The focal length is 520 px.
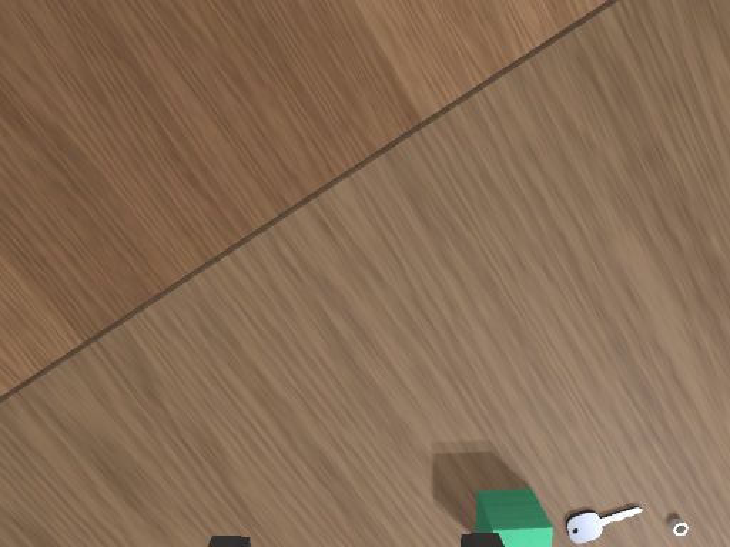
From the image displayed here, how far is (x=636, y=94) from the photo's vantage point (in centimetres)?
29.1

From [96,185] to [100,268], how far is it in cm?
19.4

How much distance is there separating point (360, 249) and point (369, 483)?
157 mm

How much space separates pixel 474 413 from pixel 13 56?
1259mm

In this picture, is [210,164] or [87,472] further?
[210,164]

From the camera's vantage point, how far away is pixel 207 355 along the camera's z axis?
31.5cm

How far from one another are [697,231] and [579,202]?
0.250ft

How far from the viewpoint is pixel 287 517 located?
0.345 metres

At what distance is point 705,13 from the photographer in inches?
11.12

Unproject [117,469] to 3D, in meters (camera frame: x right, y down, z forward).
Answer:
(-0.158, 0.125, 0.330)

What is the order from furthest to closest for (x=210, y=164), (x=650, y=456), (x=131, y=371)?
(x=210, y=164) → (x=650, y=456) → (x=131, y=371)

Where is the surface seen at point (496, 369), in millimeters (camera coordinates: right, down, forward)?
(83, 61, 326)

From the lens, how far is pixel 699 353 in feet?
1.085

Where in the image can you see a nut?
(676, 527)

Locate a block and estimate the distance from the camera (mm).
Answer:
[513, 517], 321 mm

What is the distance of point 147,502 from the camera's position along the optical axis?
0.337 m

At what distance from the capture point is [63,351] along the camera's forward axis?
4.160 ft

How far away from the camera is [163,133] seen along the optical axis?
1160mm

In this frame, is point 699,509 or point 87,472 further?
point 699,509

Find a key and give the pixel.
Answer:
[593,523]
